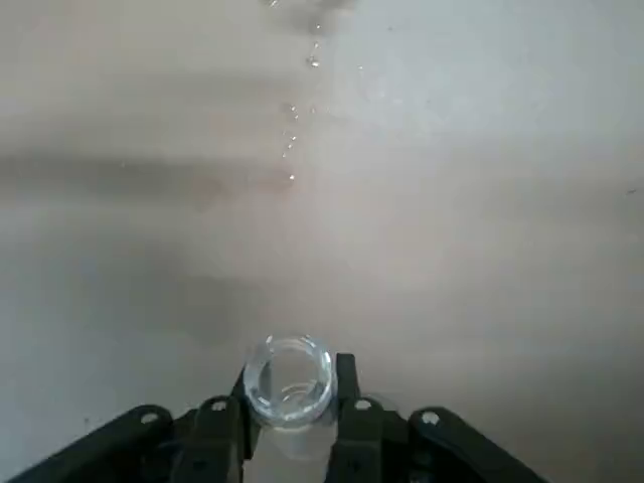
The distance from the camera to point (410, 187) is 317 mm.
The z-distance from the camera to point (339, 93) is 343 mm.
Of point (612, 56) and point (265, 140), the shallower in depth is point (265, 140).
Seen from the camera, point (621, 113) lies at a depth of 354 mm.
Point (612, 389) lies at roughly 274 mm from the camera.
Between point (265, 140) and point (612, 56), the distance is 346 mm.
